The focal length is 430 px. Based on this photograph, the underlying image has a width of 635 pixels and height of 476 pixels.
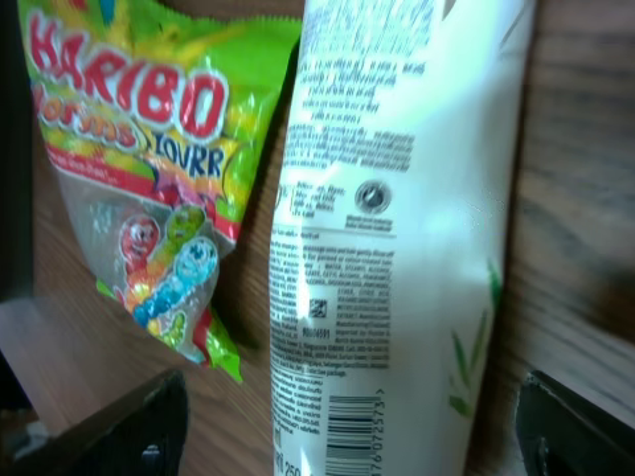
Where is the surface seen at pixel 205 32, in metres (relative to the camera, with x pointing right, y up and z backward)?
(-0.045, 0.083, -0.176)

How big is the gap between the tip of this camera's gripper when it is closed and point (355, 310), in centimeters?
1.9

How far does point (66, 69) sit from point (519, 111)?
182 millimetres

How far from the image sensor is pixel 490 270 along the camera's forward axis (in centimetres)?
10.7

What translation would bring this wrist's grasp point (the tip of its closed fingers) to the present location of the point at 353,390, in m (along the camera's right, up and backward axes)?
(0.001, -0.001, -0.006)

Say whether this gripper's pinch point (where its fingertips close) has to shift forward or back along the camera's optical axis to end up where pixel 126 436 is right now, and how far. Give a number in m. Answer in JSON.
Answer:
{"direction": "back", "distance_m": 0.021}

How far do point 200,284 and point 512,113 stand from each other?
0.435 feet

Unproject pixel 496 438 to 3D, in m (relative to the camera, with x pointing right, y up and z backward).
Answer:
(0.055, -0.062, -0.127)

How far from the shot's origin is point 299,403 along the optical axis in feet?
0.341

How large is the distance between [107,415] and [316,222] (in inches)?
2.18

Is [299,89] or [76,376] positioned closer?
[299,89]

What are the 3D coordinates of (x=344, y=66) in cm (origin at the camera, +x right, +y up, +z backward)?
(0.6, 4.0, -9.9)

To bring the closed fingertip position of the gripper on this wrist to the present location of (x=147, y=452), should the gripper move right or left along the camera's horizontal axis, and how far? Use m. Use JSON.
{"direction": "left", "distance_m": 0.039}

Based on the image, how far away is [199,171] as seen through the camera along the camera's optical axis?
0.178m

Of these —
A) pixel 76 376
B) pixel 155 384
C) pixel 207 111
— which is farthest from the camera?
pixel 76 376

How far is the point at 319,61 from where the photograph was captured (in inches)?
4.06

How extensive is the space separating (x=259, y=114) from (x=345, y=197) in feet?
0.244

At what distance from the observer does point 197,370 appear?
0.241 m

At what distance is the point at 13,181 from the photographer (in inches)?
14.37

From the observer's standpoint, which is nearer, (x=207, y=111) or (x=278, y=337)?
(x=278, y=337)

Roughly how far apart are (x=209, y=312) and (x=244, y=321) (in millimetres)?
21

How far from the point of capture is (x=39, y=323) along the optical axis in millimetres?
428

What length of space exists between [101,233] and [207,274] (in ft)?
0.183

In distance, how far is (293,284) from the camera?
103 mm

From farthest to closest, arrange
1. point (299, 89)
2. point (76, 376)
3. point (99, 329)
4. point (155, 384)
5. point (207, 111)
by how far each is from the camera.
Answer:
point (76, 376) → point (99, 329) → point (207, 111) → point (299, 89) → point (155, 384)

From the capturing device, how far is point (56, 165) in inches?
8.03

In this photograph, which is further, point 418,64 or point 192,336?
point 192,336
